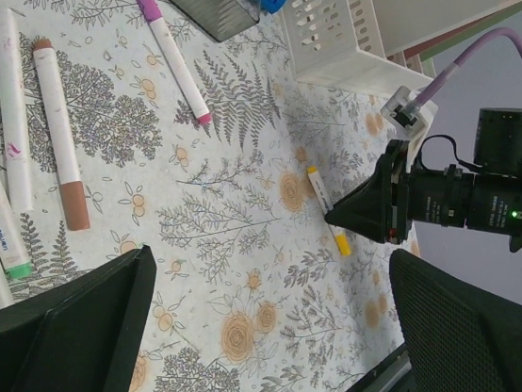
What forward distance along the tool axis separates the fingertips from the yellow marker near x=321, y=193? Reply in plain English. About 9.8 inches along the axis.
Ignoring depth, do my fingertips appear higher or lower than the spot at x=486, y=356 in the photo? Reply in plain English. The fingertips are higher in the photo.
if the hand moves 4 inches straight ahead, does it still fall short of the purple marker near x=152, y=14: Yes.
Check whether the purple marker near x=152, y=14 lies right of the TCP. No.
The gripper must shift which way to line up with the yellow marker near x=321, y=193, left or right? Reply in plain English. Right, as far as I can tell.
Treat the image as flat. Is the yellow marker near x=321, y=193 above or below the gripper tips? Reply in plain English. The yellow marker near x=321, y=193 appears above the gripper tips in the image.
